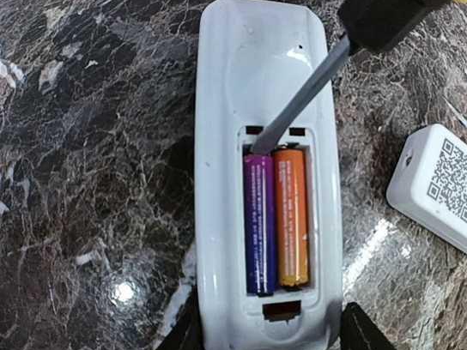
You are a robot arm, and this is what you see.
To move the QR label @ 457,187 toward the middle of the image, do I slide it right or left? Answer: left
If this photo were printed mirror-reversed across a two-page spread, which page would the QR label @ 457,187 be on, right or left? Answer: left
